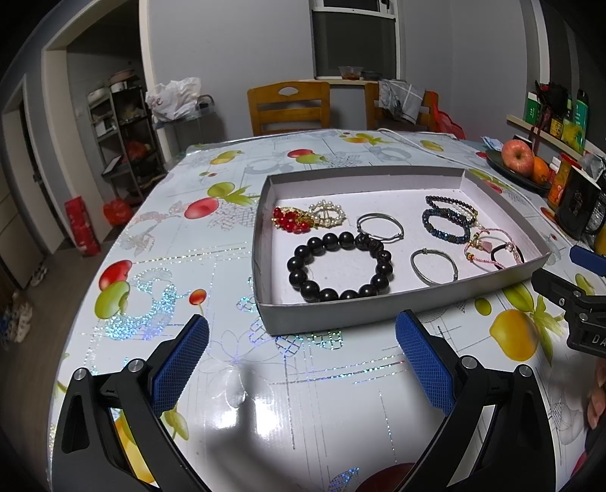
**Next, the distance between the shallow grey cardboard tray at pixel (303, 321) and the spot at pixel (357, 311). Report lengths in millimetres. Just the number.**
34

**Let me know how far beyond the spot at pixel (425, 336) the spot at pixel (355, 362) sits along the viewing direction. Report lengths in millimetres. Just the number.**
55

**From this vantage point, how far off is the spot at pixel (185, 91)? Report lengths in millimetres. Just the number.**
802

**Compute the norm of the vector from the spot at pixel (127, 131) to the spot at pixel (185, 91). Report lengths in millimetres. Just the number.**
1475

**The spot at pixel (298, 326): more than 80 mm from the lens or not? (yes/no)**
Yes.

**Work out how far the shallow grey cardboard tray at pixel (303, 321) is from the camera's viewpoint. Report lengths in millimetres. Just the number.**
142

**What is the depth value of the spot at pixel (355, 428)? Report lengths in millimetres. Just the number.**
102

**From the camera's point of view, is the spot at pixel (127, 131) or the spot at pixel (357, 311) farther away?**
spot at pixel (127, 131)

